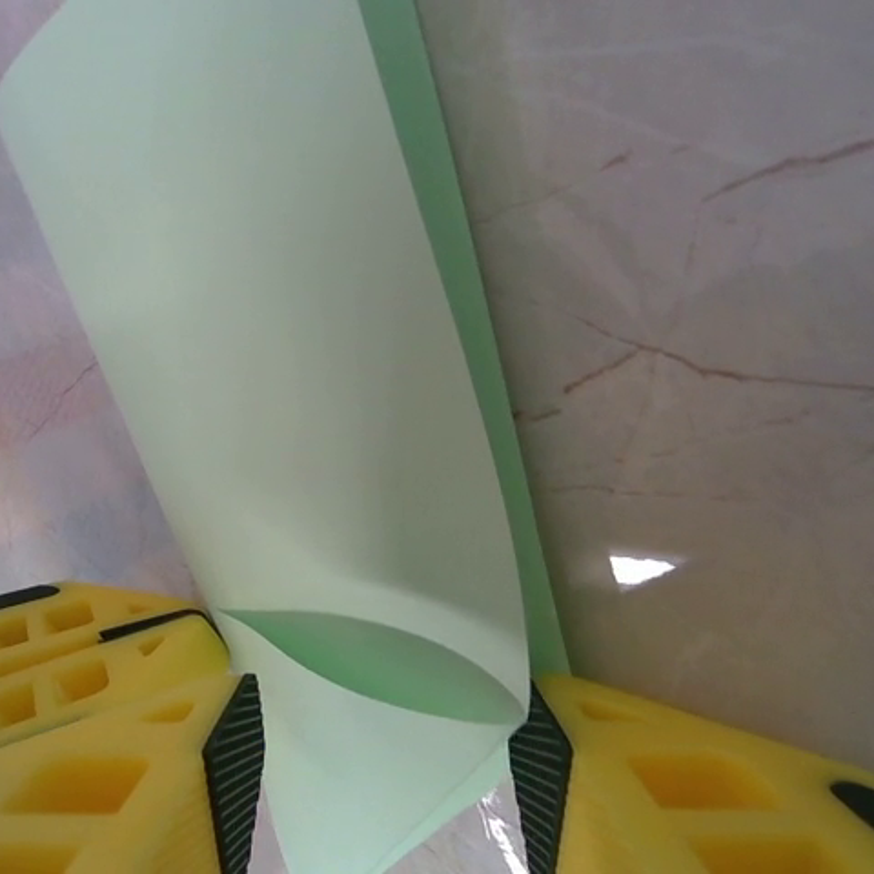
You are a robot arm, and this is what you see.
vertical offset, wrist-cam image, gripper line to the paper at (206, 153)
I need it in m.
Answer: 0.065 meters up
How far forward of the tool tip is the paper at (206, 153), along the tool axis in m?
Answer: 0.033 meters
Is the paper at (206, 153) located at the right of the gripper, in this picture? True or false?
Answer: false
